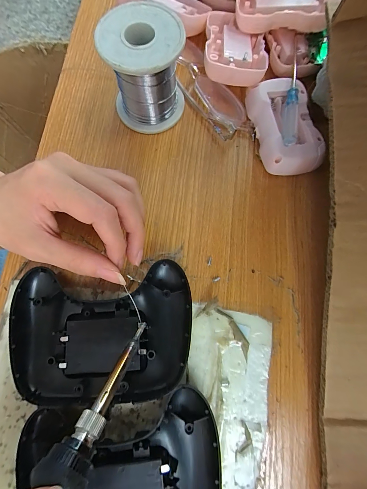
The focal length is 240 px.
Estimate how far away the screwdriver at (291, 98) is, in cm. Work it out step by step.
Opposite edges: (294, 38), (291, 146)
Actual size across the view ≈ 9.2 cm
Size in the image = sqrt((294 - 291)^2 + (146 - 38)^2) = 108 px
Distance from the camera = focal length * actual size / size in the image = 240 * 9.2 / 108 = 20.4 cm
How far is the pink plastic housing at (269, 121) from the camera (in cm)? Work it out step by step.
Opposite edges: (270, 79), (299, 174)
Actual size across the view ≈ 8.9 cm
Size in the image = sqrt((299 - 270)^2 + (174 - 79)^2) = 99 px
Distance from the camera = focal length * actual size / size in the image = 240 * 8.9 / 99 = 21.6 cm
